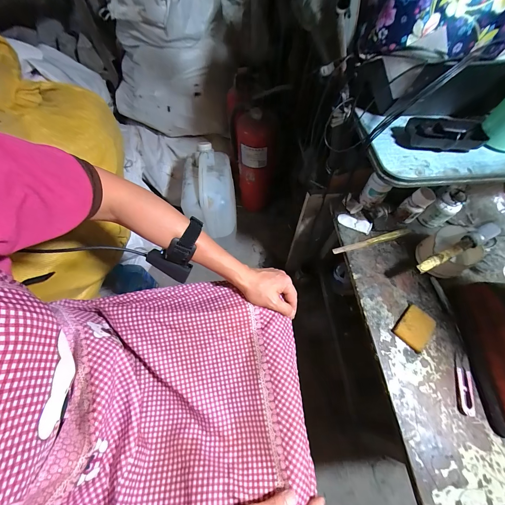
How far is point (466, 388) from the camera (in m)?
0.390
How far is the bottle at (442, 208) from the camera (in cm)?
51.6
